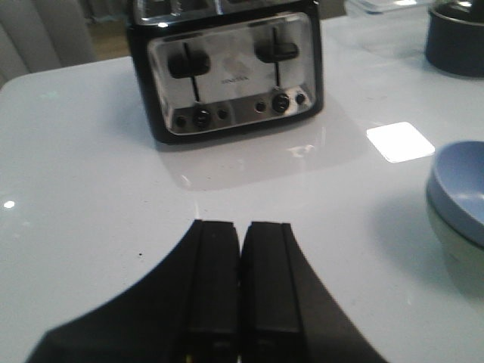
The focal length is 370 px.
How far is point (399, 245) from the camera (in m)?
0.373
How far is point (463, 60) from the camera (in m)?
0.619
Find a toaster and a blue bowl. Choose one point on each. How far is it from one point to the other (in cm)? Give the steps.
Toaster: pixel (224, 66), depth ≈ 49.3 cm
Blue bowl: pixel (456, 181), depth ≈ 37.2 cm
Offset in the image plane ≈ 27.9 cm
Depth offset = 49.3 - 37.2 = 12.1 cm
Distance = √(offset in the image plane² + depth offset²) = √(27.9² + 12.1²) = 30.4 cm
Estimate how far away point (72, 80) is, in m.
0.801
